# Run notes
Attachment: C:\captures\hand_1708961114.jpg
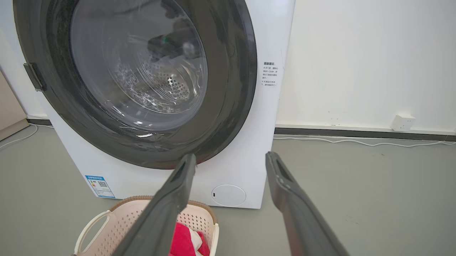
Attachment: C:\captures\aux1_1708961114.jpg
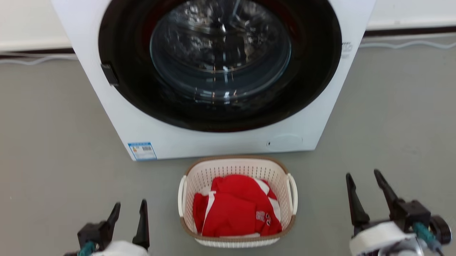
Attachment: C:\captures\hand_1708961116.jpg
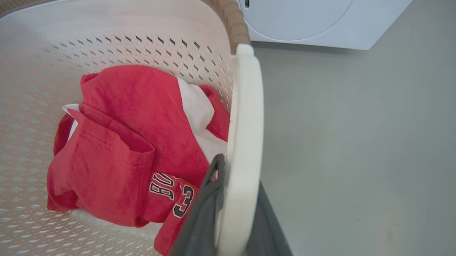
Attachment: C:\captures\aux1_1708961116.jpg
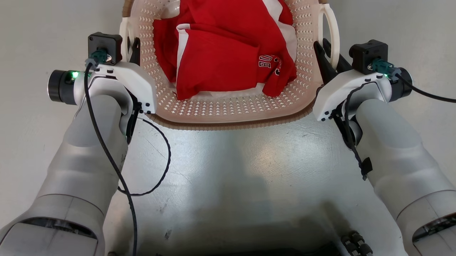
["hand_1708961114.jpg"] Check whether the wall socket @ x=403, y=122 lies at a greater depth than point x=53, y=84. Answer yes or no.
yes
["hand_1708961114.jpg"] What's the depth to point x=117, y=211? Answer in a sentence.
The distance between the lens and point x=117, y=211 is 19.9 inches.
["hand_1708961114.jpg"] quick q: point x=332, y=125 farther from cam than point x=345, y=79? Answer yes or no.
yes
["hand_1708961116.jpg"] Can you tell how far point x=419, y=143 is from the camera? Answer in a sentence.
Point x=419, y=143 lies at roughly 10.1 inches from the camera.
